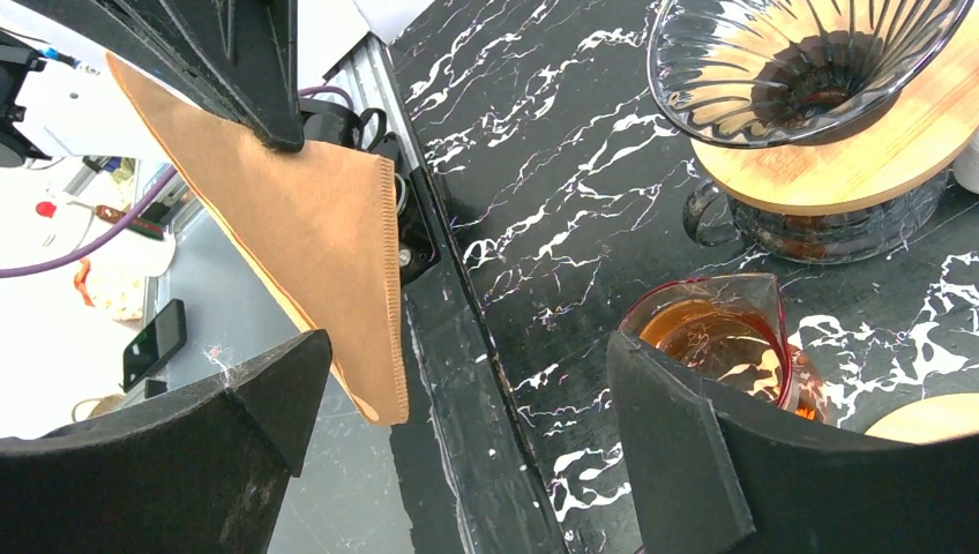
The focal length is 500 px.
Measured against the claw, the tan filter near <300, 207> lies left.
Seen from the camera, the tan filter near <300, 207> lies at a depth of 6.7 inches.
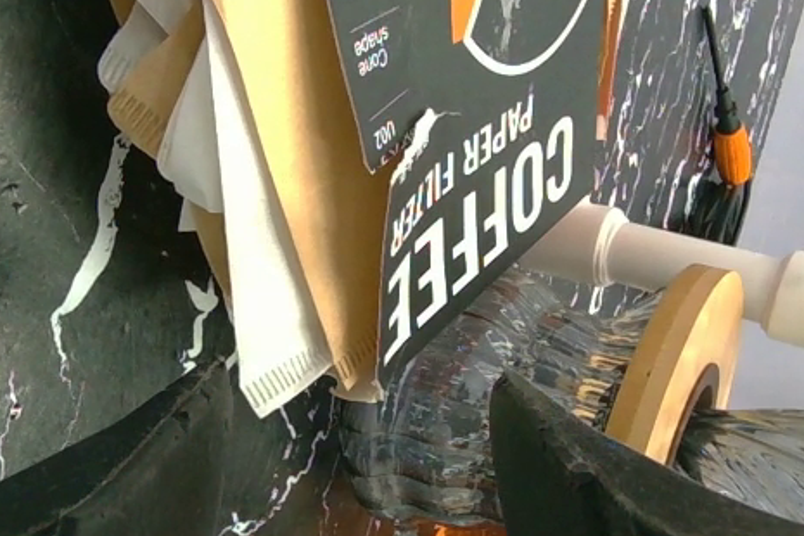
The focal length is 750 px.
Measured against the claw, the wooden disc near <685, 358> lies right.
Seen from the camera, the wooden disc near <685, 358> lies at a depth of 7.9 inches.
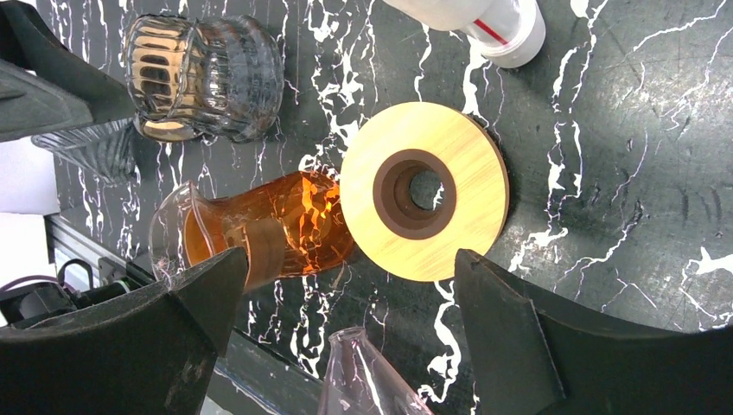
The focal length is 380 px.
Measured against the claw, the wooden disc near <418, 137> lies right.
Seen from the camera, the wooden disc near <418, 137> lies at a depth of 9.5 inches.
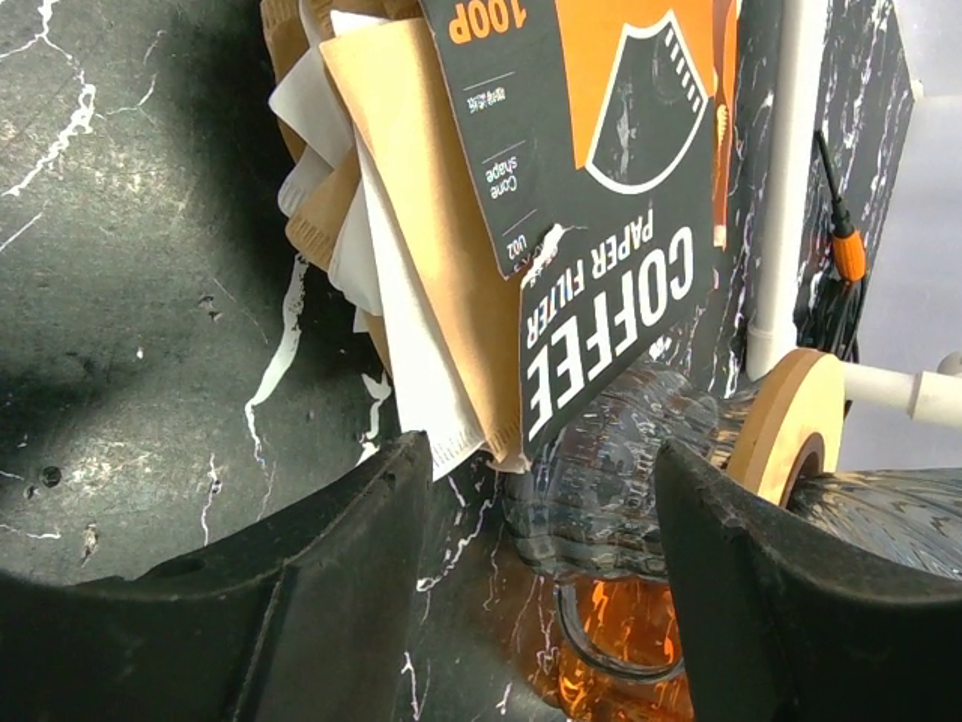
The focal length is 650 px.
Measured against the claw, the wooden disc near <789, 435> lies right.
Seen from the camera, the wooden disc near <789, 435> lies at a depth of 8.4 inches.
